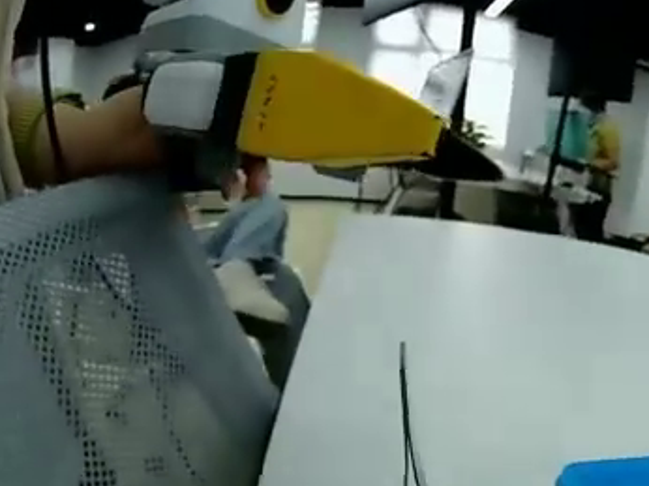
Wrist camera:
shallower of the spot at (638, 177) and the spot at (490, 415): spot at (490, 415)
shallower of the spot at (351, 310) and the spot at (391, 60): spot at (351, 310)
shallower of the spot at (601, 351) and the spot at (394, 51): spot at (601, 351)
